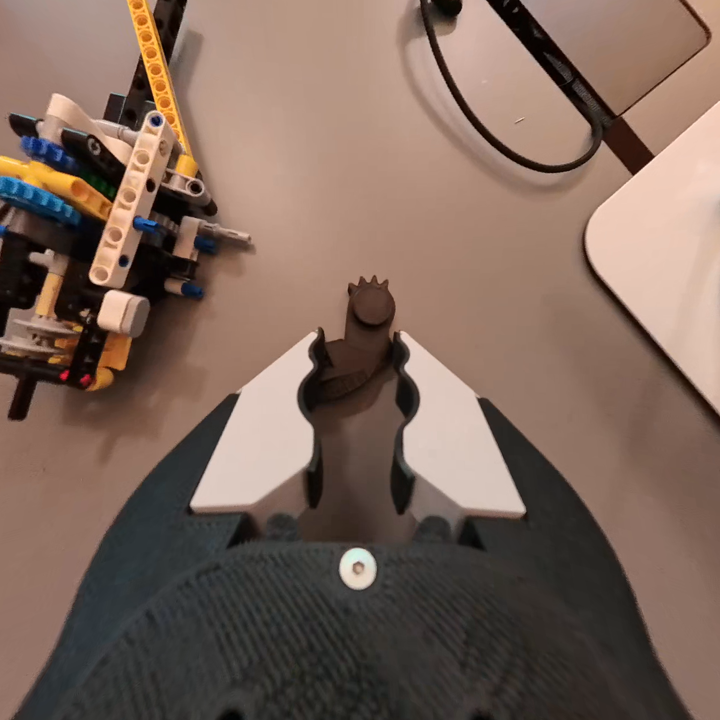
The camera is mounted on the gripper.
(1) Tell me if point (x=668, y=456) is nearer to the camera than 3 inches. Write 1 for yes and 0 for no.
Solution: 0
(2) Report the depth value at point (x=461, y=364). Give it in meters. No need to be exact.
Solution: 0.17 meters, roughly.
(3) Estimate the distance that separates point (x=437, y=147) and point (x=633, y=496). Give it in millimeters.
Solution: My estimate is 226 millimeters.
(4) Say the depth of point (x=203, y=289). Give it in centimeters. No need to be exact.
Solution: Estimated at 16 centimeters.
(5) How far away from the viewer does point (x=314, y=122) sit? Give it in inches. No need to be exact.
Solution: It's 7 inches away.
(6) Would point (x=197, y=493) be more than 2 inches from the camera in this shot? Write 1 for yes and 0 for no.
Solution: 1
